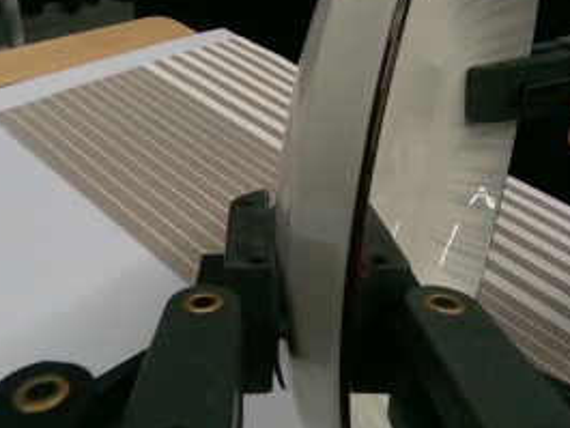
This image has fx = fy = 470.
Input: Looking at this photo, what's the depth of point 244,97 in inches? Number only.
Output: 17.2
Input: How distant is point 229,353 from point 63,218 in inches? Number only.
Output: 10.3
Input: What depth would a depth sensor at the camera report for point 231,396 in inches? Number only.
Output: 2.1
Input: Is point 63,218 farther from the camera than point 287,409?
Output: yes
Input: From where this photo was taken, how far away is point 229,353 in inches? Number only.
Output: 2.4
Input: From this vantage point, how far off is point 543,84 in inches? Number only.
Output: 7.4
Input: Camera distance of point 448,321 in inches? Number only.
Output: 2.7
